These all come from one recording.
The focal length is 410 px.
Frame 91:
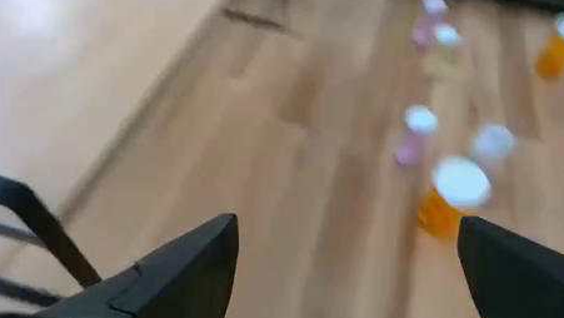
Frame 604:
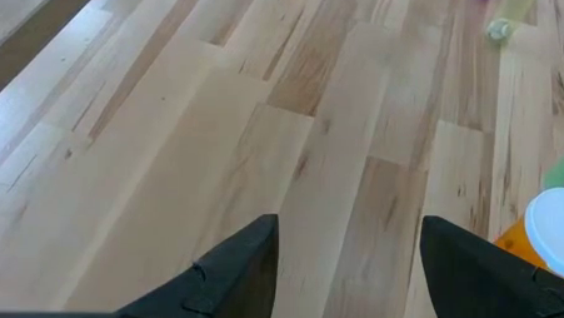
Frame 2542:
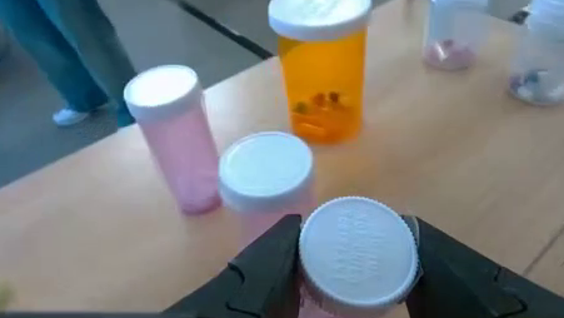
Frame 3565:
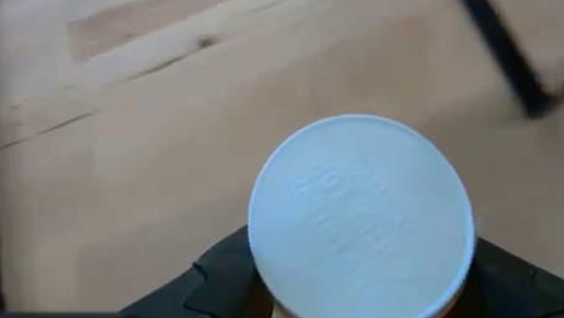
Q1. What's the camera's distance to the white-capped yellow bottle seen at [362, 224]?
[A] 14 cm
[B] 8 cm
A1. B

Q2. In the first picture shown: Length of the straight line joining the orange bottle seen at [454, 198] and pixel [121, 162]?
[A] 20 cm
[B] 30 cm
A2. B

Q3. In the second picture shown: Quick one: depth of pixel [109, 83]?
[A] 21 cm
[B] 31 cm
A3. B

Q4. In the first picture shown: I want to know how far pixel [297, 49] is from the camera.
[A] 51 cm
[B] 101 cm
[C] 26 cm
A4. A

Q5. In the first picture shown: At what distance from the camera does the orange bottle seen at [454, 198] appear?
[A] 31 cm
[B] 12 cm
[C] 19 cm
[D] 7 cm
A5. A

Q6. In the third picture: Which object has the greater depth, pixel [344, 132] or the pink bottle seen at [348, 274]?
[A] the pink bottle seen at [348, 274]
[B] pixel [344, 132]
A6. B

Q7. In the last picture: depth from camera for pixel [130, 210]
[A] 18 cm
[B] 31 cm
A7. A

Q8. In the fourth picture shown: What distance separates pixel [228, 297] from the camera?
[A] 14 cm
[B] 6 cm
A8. B

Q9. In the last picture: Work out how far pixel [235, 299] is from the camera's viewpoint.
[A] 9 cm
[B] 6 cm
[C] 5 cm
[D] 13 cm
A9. B

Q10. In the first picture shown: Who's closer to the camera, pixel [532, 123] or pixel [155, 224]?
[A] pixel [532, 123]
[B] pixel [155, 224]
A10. B

